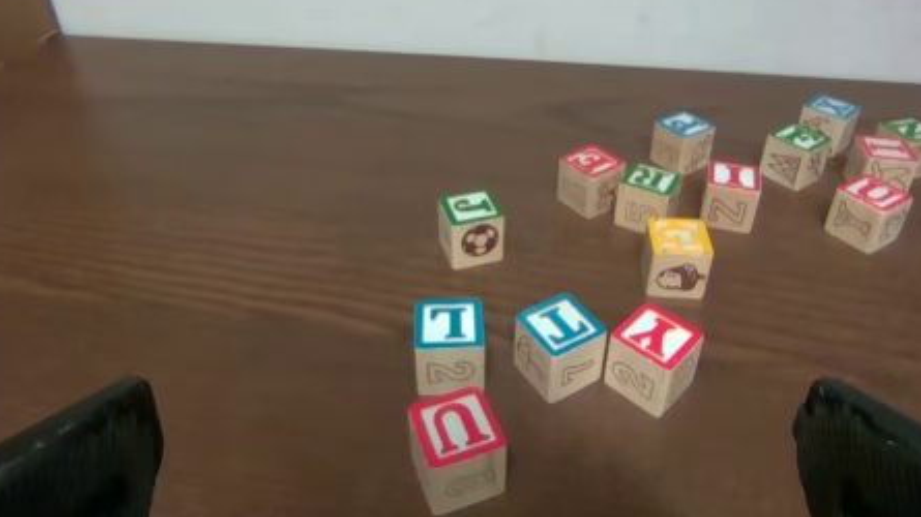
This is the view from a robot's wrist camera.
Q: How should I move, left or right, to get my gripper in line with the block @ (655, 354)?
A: right
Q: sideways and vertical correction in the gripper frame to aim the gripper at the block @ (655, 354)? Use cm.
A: right 7.7 / down 11.6
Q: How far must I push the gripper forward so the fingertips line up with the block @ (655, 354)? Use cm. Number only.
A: 14.9
